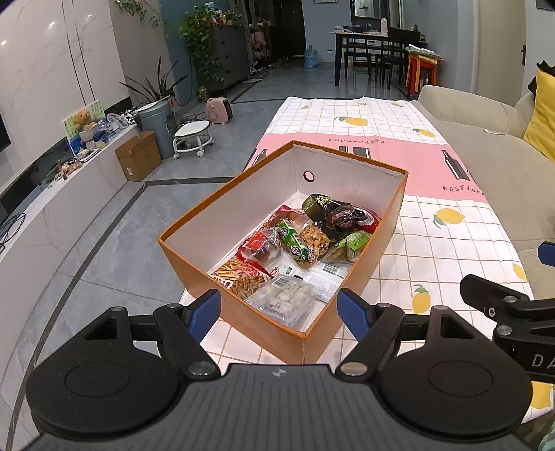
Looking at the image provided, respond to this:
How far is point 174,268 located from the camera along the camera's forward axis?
302 millimetres

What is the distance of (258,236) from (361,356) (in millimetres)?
301

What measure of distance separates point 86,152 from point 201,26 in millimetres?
2034

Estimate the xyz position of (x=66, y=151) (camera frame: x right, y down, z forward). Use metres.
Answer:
(-1.365, -0.519, 1.182)

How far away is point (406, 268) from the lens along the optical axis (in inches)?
14.17

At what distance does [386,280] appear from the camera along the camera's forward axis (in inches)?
13.78

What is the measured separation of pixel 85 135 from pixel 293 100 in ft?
4.351

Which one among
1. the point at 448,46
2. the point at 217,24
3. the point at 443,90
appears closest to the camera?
the point at 443,90

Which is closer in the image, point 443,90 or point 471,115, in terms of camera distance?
point 471,115

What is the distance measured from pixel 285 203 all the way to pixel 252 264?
182 mm

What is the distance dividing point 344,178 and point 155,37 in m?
2.557

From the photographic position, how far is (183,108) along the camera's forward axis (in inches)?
98.38

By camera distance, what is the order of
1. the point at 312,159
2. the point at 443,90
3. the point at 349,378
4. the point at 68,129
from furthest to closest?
the point at 68,129 → the point at 443,90 → the point at 312,159 → the point at 349,378

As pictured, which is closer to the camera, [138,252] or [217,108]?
[138,252]

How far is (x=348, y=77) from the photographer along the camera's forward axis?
332.7 centimetres

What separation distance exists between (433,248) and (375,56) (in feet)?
12.672

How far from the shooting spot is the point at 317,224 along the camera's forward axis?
39.7cm

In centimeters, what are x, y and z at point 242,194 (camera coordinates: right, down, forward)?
(-5.6, -5.8, 38.9)

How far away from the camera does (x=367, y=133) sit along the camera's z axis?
0.720 m

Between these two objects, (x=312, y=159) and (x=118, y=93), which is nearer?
(x=312, y=159)

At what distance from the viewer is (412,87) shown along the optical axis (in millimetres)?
2256

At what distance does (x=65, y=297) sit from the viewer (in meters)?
0.856

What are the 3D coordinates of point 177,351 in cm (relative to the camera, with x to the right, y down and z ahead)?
(-3.0, 3.5, 6.6)
